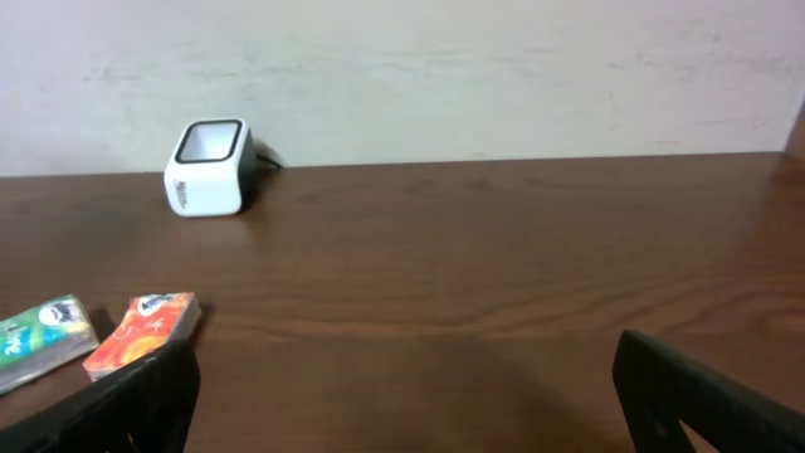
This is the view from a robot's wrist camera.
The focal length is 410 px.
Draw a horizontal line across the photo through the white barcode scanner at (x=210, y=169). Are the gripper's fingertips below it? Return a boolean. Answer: True
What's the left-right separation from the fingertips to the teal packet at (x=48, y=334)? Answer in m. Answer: left 0.259
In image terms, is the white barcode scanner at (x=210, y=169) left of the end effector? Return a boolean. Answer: True
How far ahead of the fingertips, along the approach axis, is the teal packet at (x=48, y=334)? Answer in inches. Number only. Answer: 6.4
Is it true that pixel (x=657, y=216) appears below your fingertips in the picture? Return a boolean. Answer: False
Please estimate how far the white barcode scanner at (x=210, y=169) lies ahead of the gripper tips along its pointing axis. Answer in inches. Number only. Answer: 15.1
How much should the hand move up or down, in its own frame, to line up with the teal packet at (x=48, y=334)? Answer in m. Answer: down 0.126
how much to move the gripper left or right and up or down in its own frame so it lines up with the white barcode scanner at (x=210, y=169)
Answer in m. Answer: left 0.221; down 0.066
